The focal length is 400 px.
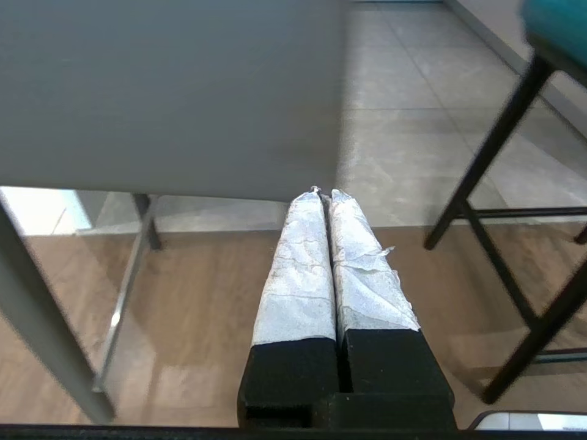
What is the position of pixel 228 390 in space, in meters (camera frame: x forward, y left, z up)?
(0.751, 0.124, -0.327)

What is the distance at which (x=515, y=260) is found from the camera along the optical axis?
0.998m

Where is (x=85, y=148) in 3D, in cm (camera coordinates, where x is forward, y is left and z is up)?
(29.3, 15.4, 5.3)

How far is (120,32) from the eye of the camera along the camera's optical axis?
0.232 m

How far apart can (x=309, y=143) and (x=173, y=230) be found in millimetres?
832

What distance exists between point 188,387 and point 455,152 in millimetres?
1070

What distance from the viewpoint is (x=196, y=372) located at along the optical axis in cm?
77.6

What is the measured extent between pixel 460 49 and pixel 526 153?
82.8 cm

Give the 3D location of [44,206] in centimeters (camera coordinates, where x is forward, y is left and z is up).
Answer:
(109.2, 69.4, 3.6)

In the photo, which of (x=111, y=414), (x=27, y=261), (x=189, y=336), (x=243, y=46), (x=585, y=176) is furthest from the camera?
(x=585, y=176)

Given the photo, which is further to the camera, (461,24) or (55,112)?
(461,24)

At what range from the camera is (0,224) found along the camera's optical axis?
1.337 ft

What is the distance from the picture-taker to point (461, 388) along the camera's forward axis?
2.522ft

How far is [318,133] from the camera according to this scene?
0.904ft

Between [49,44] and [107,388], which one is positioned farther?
[107,388]

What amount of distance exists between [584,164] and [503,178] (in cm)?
29.6

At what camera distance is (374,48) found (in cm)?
189.8

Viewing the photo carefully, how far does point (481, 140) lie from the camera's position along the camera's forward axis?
1.371 m

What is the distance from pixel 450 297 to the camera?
0.918m

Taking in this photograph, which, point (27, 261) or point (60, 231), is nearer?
point (27, 261)

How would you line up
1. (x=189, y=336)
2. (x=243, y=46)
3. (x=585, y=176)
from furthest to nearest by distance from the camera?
(x=585, y=176), (x=189, y=336), (x=243, y=46)

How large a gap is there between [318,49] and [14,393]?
0.856 meters

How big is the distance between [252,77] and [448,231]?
0.933 m
